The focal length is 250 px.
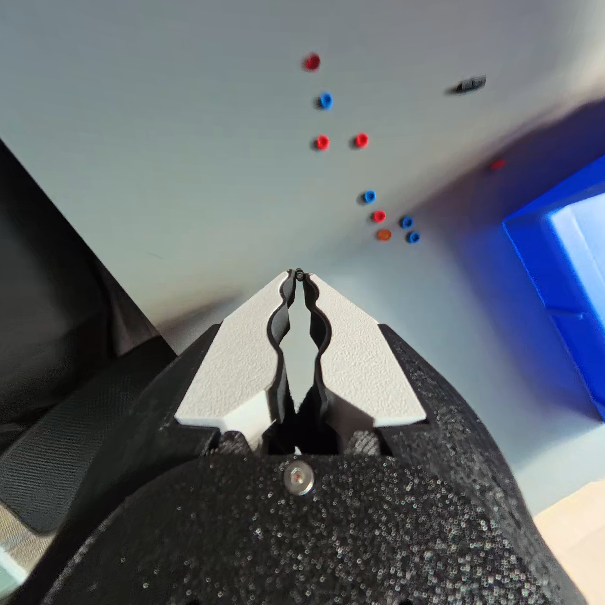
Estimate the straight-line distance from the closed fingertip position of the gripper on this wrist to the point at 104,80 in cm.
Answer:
17.3

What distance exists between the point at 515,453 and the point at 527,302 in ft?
0.403

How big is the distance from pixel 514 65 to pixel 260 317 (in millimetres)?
231

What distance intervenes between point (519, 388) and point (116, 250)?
1.030 ft

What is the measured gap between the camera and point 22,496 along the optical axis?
0.802ft

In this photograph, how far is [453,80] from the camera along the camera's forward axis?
0.165 meters

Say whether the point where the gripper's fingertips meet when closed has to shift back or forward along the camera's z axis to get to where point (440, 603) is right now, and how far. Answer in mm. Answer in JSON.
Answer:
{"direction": "back", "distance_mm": 116}

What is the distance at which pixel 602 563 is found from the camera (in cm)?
111.5

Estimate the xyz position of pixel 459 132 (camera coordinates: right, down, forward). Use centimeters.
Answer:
(10.5, -11.4, 17.0)

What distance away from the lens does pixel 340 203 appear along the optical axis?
0.571 feet

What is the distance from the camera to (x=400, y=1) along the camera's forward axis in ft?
0.515

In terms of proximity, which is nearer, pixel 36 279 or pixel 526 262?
pixel 526 262

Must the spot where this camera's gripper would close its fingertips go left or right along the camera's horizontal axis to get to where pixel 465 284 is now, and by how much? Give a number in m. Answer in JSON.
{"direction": "right", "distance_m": 0.120}

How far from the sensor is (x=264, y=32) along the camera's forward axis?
0.157 metres

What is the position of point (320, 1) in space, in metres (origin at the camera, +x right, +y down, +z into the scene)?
(0.011, -0.185, 0.155)

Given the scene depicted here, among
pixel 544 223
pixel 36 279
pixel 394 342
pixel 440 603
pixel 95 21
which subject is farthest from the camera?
pixel 36 279

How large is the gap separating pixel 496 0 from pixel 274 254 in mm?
210

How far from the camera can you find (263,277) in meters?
0.180

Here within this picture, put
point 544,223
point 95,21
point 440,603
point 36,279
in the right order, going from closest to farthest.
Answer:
point 440,603 → point 544,223 → point 95,21 → point 36,279

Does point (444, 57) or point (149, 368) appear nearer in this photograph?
point (444, 57)

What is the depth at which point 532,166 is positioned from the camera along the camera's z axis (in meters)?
0.174

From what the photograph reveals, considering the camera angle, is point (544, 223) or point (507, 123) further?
point (507, 123)

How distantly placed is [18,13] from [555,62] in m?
0.333

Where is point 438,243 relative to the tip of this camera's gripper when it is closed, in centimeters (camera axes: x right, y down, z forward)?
(9.7, -2.7, 2.8)

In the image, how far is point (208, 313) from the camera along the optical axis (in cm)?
18.2

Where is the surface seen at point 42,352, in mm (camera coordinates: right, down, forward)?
(-226, 43, 220)

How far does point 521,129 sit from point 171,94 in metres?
0.231
